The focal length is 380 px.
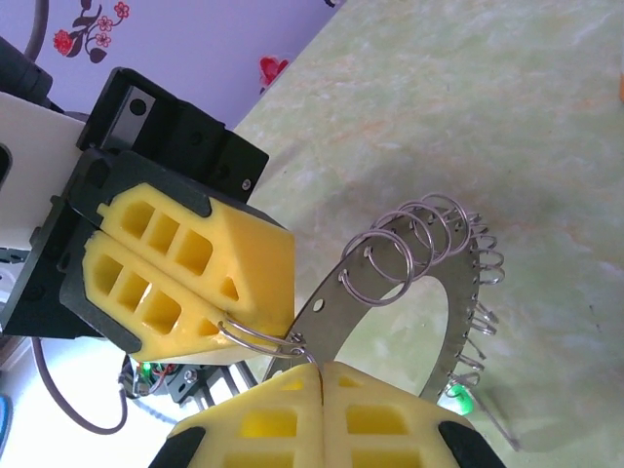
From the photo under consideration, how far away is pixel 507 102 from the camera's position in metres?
0.357

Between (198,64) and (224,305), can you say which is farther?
(198,64)

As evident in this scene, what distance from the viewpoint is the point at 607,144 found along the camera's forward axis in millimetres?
288

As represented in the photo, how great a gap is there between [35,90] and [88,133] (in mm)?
66

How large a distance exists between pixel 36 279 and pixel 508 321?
0.907 feet

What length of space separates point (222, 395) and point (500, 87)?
1.348 feet

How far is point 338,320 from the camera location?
12.1 centimetres

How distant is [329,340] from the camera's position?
0.120 m

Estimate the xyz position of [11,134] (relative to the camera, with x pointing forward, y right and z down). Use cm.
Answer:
(11.5, -9.3, -3.1)

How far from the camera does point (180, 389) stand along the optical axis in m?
0.404

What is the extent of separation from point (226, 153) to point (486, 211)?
9.47 inches

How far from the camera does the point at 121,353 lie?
1.672 ft

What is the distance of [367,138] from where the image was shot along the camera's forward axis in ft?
1.438

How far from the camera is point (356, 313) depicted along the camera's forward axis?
4.89 inches

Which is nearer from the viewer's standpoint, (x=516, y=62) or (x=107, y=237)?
(x=107, y=237)

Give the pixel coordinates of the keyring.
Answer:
(336, 292)

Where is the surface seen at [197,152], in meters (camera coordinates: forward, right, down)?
(0.154, -0.048, -0.033)

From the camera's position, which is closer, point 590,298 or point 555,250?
point 590,298
